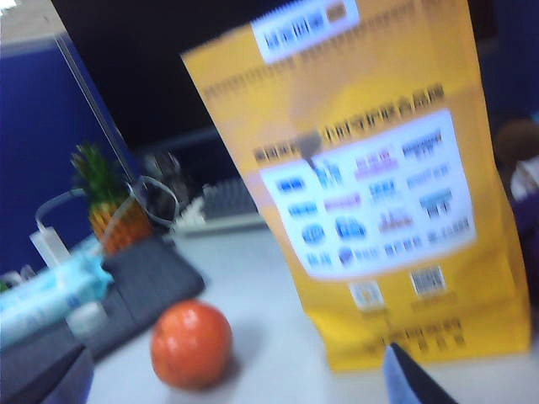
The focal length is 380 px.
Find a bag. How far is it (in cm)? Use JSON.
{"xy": [345, 104], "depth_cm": 21.0}
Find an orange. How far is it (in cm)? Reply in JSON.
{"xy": [191, 340], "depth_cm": 34.4}
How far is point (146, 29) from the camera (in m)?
0.597
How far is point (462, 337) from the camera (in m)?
0.287
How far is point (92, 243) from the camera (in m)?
0.824
